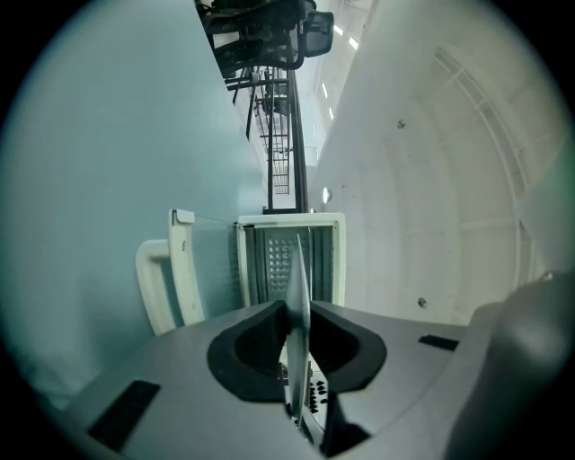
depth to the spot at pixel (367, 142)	277 cm
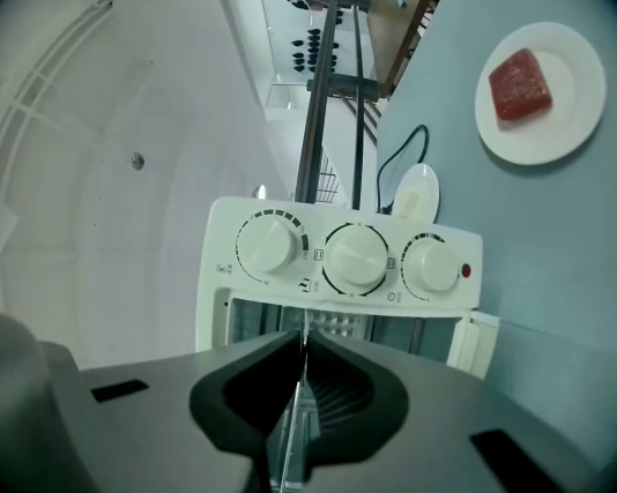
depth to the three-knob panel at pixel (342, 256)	12 cm
